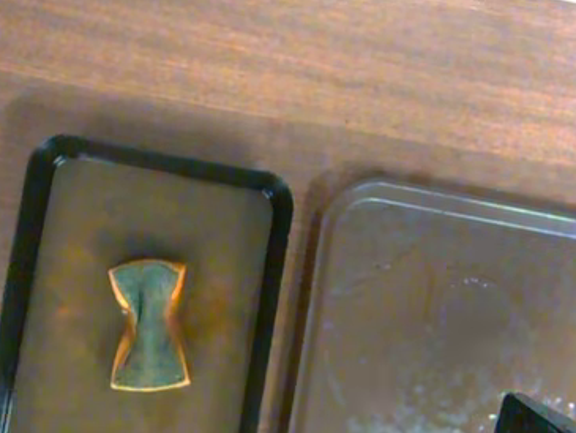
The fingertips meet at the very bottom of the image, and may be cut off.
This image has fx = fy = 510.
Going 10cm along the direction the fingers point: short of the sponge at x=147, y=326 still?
yes

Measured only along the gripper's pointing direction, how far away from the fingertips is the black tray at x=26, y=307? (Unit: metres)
0.249m

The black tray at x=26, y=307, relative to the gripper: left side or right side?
left

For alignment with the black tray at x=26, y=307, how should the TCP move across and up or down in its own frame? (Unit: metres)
left by 0.164m, down by 0.137m

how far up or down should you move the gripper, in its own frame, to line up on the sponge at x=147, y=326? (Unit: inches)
down by 5.7in

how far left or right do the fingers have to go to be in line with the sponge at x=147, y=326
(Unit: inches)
left by 2.8in

